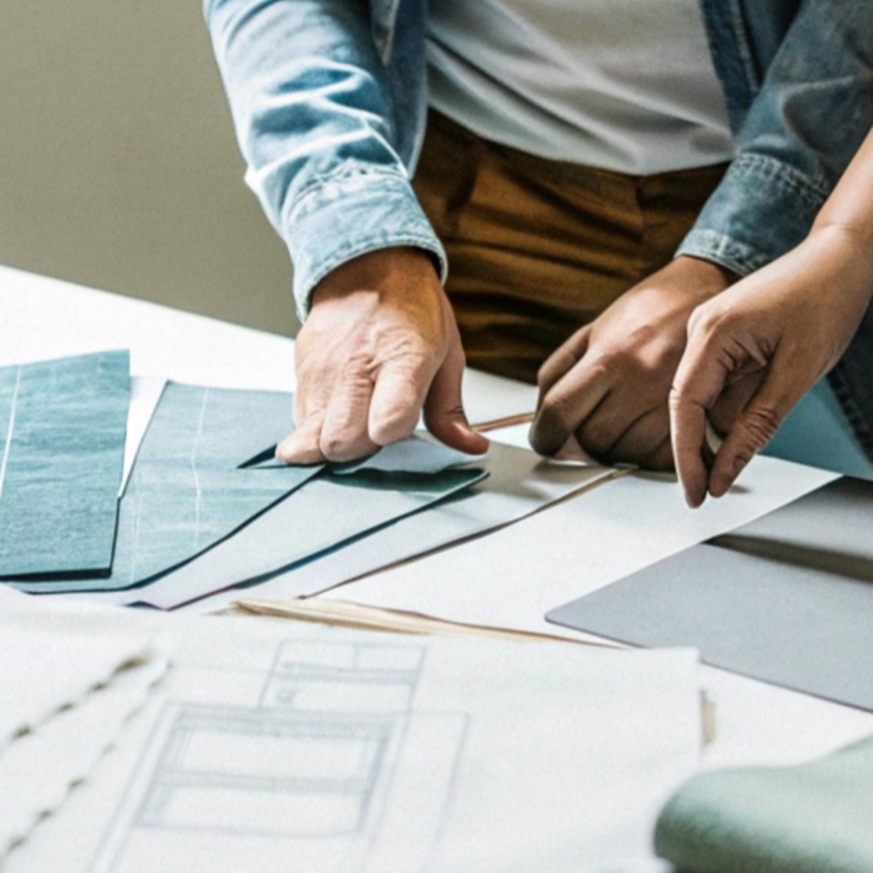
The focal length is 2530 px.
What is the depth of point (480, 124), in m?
1.66
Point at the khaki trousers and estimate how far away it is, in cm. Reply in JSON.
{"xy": [543, 239], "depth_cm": 164.3}
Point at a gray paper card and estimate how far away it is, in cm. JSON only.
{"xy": [825, 597], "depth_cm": 106.3}
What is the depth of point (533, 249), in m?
1.65
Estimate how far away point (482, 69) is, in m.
1.63
